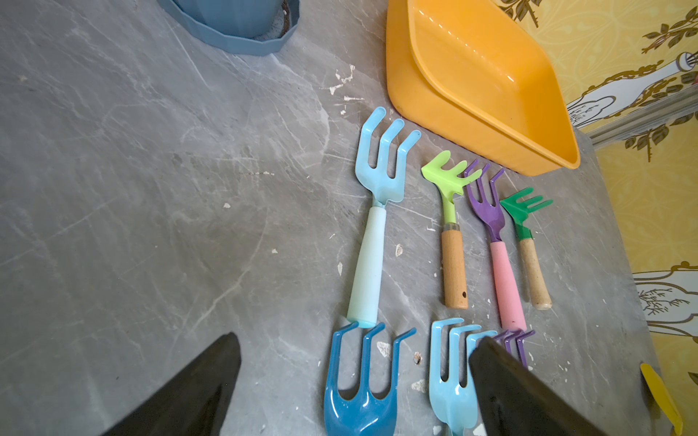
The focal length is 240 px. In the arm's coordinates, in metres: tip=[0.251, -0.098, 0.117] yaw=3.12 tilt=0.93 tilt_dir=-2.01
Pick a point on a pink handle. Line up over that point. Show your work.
Pink handle: pixel (505, 283)
Spot straight below the gripper: (282, 328)
Error right in the image ~ 0.265 m
Error up in the image ~ 0.039 m
Image right, in the arm's axes = (cos(yaw), sin(yaw)) = (cos(3.12), sin(3.12)) = (-1.000, 0.022)
Image up, in the arm's axes = (-sin(yaw), cos(yaw)) = (-0.022, -1.000)
Move = error right * image right + error up * image up = 0.265 * (-1.000, 0.022) + 0.039 * (-0.022, -1.000) = (-0.266, -0.033) m
Target = tip + move = (0.251, -0.098) + (-0.266, -0.033) = (-0.015, -0.131) m
Length of the move = sqrt((-0.266)**2 + (-0.033)**2) = 0.268 m
Already lined up (within 0.02 m)? 0.268 >= 0.02, so no
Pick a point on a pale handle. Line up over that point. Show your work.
Pale handle: pixel (541, 302)
Spot straight below the gripper: (282, 328)
Error right in the image ~ 0.327 m
Error up in the image ~ 0.018 m
Image right, in the arm's axes = (cos(yaw), sin(yaw)) = (cos(3.12), sin(3.12)) = (-1.000, 0.022)
Image up, in the arm's axes = (-sin(yaw), cos(yaw)) = (-0.022, -1.000)
Move = error right * image right + error up * image up = 0.327 * (-1.000, 0.022) + 0.018 * (-0.022, -1.000) = (-0.327, -0.011) m
Target = tip + move = (0.251, -0.098) + (-0.327, -0.011) = (-0.076, -0.109) m
Length of the move = sqrt((-0.327)**2 + (-0.011)**2) = 0.327 m
Already lined up (within 0.02 m)? 0.327 >= 0.02, so no
